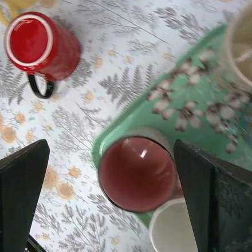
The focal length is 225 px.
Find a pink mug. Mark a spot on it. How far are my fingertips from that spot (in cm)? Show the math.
Where the fingertips would meet: pixel (109, 146), depth ≈ 14.9 cm
Pink mug: pixel (137, 173), depth ≈ 26.9 cm
Forward = object depth − fingertip depth = 26.9 − 14.9 = 12.0 cm
Right of the fingertips ≈ 3.2 cm
Down from the fingertips ≈ 4.8 cm
Straight-line distance = √(forward² + right² + down²) = √(12.0² + 3.2² + 4.8²) = 13.3 cm
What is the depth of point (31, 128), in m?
0.402
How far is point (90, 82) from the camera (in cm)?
37.5
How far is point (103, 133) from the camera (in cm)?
37.4
